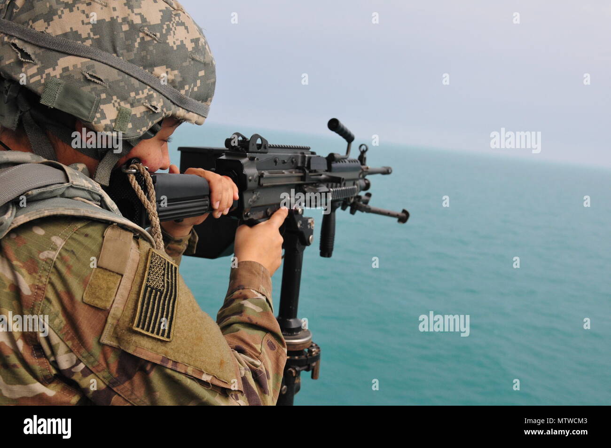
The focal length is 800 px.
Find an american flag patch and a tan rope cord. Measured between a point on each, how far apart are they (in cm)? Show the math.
American flag patch: at (157, 298), depth ≈ 91.7 cm
Tan rope cord: at (148, 202), depth ≈ 110.9 cm
Difference in the image plane ≈ 12.5 cm
Depth difference = 110.9 − 91.7 = 19.2 cm
Distance = √(difference in the image plane² + depth difference²) = √(12.5² + 19.2²) = 22.9 cm
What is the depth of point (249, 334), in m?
1.056
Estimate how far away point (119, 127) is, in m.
1.023
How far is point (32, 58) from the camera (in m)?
0.990
